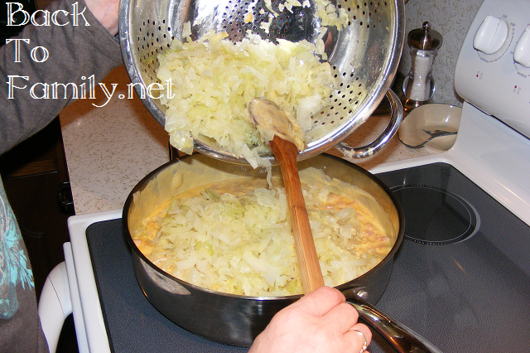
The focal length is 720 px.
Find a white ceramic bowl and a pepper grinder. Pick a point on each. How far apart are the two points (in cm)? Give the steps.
White ceramic bowl: at (431, 124), depth ~ 119.7 cm
Pepper grinder: at (421, 66), depth ~ 119.9 cm
Offset across the image ~ 9.8 cm
Depth offset = 119.9 - 119.7 = 0.2 cm
Straight-line distance = sqrt(offset across the image**2 + depth offset**2) = sqrt(9.8**2 + 0.2**2) = 9.8 cm
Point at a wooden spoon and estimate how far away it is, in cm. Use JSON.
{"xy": [291, 186], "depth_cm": 86.1}
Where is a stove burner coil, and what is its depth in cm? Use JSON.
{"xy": [436, 215], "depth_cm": 102.8}
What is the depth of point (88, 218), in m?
1.004
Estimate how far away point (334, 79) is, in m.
0.929
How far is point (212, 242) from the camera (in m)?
0.944
